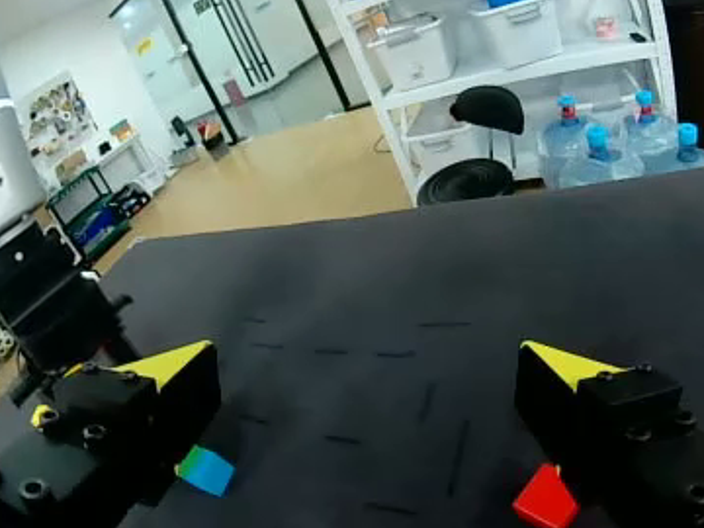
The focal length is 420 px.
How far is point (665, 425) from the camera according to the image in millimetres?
58

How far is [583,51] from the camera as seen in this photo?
113.8 cm

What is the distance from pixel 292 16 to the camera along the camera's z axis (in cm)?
312.4

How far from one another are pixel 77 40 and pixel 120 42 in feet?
2.009

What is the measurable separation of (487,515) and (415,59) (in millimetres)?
1483

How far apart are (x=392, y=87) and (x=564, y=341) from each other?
56.73 inches

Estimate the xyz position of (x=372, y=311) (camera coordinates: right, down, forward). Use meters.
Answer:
(0.019, 0.046, 0.392)

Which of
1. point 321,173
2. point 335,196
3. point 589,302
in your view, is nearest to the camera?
point 589,302

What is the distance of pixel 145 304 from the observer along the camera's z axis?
60.4 cm

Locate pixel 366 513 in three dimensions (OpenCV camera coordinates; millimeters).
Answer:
(7, 168, 240)

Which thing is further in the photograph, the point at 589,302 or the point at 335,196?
the point at 335,196

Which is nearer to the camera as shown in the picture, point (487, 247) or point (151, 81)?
point (487, 247)

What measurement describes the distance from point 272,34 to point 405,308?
369.8 cm

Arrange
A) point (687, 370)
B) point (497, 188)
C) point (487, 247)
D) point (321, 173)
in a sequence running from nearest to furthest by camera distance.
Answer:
point (687, 370), point (487, 247), point (497, 188), point (321, 173)

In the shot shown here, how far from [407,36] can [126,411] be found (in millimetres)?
1526

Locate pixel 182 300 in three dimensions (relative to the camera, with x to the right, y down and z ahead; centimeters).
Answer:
(-24.4, 5.8, 56.4)

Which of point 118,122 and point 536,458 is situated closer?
point 536,458

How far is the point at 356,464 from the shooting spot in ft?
0.897

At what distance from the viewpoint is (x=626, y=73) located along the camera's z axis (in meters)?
1.226

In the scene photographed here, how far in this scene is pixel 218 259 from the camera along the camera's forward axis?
0.613 metres

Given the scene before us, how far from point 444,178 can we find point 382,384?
1.093 metres

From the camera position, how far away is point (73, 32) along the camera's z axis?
3.288m

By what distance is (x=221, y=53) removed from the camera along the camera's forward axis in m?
3.637
